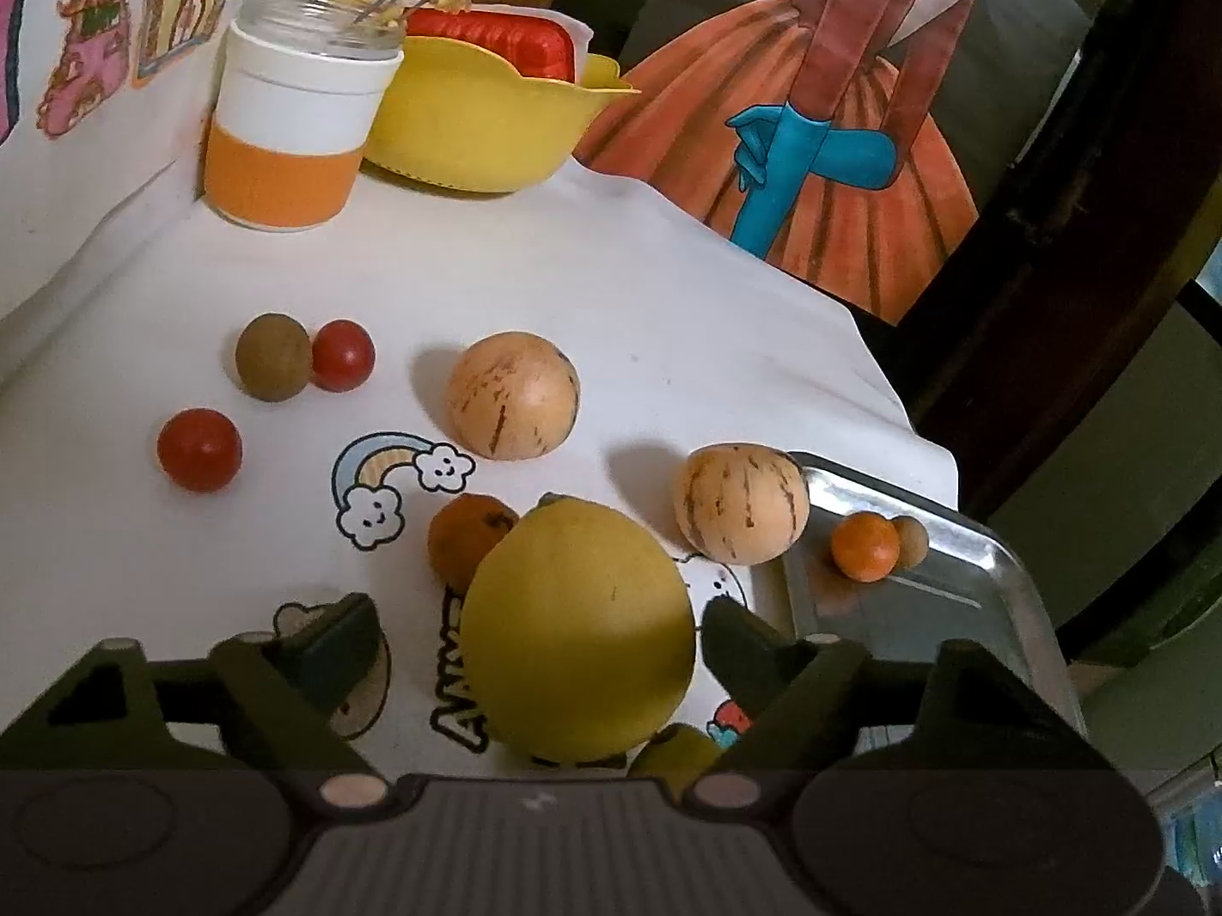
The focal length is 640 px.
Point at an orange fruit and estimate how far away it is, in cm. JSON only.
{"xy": [467, 534], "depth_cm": 17.2}
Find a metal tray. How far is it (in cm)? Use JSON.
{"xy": [1001, 585], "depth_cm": 29.5}
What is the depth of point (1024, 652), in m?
0.263
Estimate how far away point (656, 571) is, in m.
0.135
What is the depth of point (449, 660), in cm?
16.4
